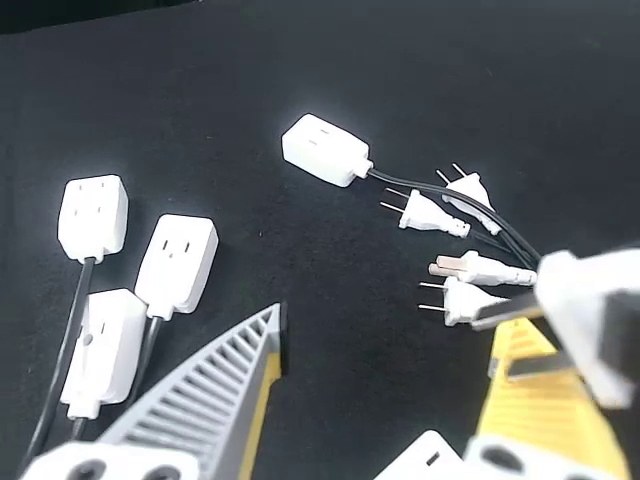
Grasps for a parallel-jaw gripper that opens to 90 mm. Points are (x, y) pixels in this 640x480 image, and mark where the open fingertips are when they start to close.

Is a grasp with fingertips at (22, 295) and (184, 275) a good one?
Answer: No

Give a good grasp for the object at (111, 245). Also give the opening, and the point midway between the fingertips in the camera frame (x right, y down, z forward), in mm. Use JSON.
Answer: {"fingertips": [[66, 302], [228, 286]], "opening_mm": 80, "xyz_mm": [-82, 31, 232]}

